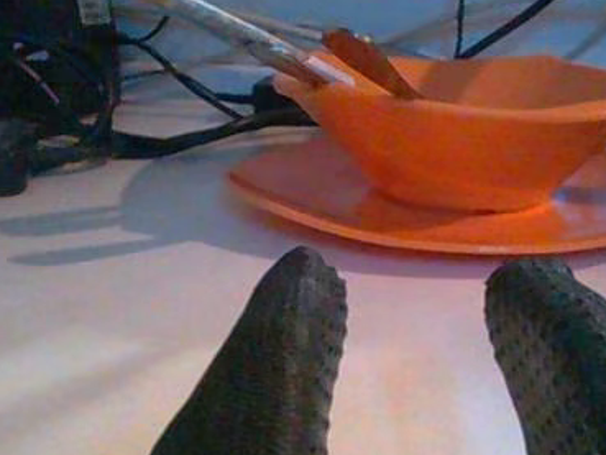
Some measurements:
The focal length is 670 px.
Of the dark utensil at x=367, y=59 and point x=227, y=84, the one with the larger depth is point x=227, y=84.
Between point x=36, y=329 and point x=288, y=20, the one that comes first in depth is point x=36, y=329.
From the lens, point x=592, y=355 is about 7 centimeters away.
